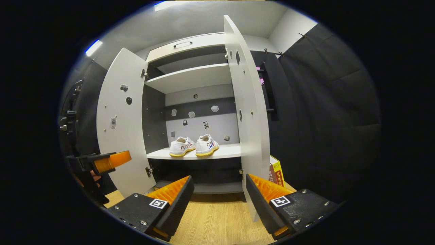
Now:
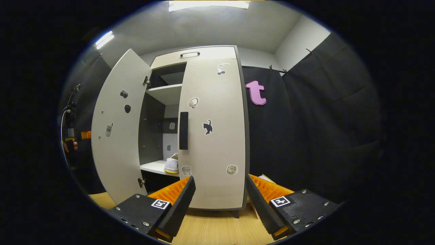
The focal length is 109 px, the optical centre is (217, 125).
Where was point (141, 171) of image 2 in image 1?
[148, 160]
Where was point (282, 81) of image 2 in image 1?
[279, 63]
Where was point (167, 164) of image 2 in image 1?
[172, 147]
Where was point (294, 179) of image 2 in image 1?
[300, 159]
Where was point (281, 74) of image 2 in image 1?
[277, 56]
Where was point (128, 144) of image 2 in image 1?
[133, 134]
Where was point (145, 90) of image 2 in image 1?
[143, 82]
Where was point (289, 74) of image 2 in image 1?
[284, 56]
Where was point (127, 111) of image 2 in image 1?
[129, 103]
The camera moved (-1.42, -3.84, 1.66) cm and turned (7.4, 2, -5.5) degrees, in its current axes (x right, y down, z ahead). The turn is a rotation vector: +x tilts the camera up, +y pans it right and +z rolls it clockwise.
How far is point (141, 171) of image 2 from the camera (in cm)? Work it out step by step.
Same point in image 1: (148, 160)
Lens distortion: too large to triangulate
Depth by eye: about 40.6 cm
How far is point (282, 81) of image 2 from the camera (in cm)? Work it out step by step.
Same point in image 1: (279, 63)
Lens distortion: too large to triangulate
Depth by eye: about 94.6 cm
